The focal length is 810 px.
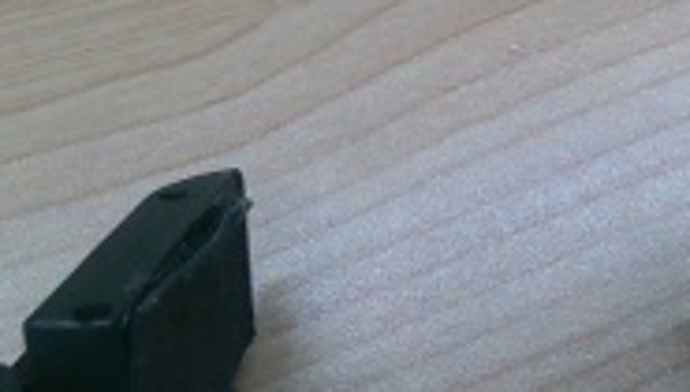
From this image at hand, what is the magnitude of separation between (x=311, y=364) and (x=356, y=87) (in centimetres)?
4.4

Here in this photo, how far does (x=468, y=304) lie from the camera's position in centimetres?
10.7

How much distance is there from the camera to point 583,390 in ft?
0.330

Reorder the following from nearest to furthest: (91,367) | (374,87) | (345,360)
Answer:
(91,367)
(345,360)
(374,87)

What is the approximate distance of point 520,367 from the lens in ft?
0.337

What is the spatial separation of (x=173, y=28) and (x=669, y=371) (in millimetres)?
92

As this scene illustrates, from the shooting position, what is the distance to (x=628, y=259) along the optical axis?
0.109 meters

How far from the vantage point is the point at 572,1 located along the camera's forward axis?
13.1cm

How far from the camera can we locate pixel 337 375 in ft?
0.342

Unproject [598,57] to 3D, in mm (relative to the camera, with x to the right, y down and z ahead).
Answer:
(41, -22, 125)

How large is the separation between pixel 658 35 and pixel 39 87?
0.323 feet

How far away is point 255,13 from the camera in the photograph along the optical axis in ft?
0.442

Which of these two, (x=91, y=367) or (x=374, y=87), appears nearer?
(x=91, y=367)

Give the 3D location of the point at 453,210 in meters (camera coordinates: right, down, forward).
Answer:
(0.016, 0.002, 0.114)

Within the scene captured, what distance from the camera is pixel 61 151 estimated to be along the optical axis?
0.124m

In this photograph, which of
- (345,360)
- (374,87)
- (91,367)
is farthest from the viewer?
(374,87)

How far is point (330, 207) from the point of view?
11.6 cm

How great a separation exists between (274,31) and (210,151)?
2.4 cm

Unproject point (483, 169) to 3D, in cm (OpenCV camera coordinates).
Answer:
(2.0, -0.4, 11.7)

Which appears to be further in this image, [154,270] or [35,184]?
[35,184]

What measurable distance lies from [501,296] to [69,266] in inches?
2.32

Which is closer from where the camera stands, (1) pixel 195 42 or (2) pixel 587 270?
(2) pixel 587 270

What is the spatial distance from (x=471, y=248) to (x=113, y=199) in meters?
0.051
